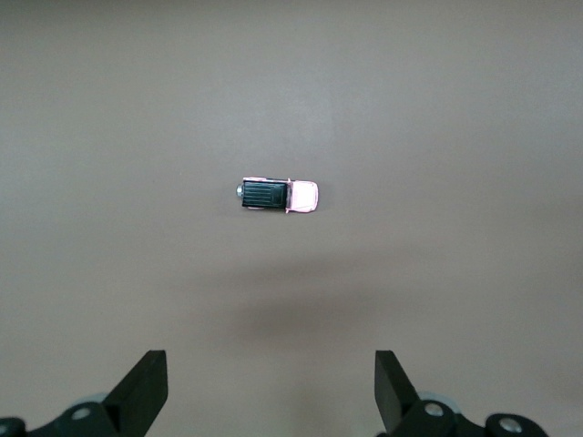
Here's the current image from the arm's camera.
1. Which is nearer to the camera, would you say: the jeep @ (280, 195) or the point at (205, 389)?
the jeep @ (280, 195)
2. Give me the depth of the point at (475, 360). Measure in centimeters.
64.3 cm
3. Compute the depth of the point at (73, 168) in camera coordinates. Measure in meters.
0.603 m
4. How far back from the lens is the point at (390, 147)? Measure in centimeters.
59.4 cm
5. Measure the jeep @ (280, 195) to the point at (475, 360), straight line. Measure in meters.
0.469 m
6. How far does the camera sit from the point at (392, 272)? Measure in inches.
24.5 in
